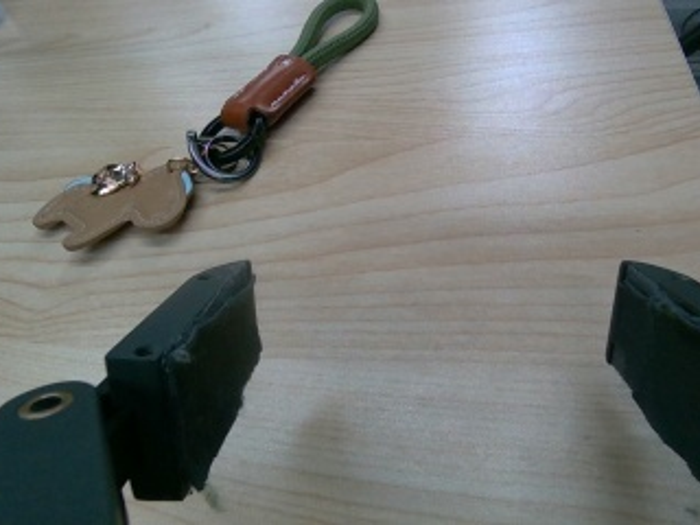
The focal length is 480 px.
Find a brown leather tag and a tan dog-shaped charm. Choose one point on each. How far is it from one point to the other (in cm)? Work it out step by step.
Brown leather tag: pixel (281, 84), depth ≈ 18.1 cm
Tan dog-shaped charm: pixel (110, 200), depth ≈ 16.5 cm
Difference across the image ≈ 7.3 cm
Depth difference = 18.1 - 16.5 = 1.6 cm
Total distance = √(difference across the image² + depth difference²) = √(7.3² + 1.6²) = 7.5 cm
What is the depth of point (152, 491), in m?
0.069
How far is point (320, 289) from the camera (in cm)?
13.6
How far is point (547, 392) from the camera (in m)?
0.111
